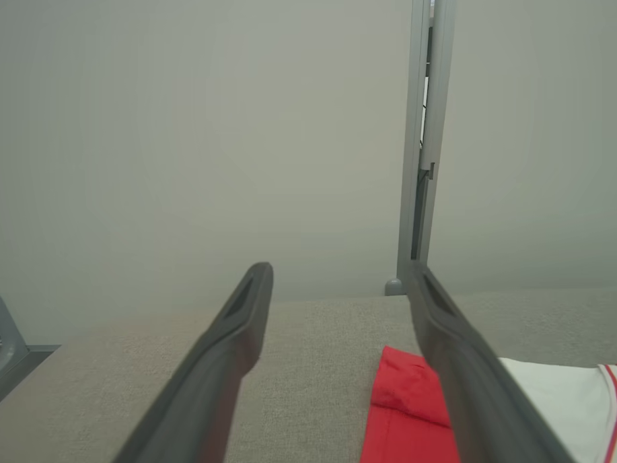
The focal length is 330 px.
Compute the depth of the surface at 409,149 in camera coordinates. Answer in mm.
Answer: about 636 mm
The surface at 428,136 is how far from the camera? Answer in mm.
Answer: about 633 mm
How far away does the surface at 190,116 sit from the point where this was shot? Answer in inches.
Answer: about 25.4 in
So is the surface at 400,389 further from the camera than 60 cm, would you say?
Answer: nope
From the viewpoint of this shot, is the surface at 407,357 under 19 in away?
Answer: yep
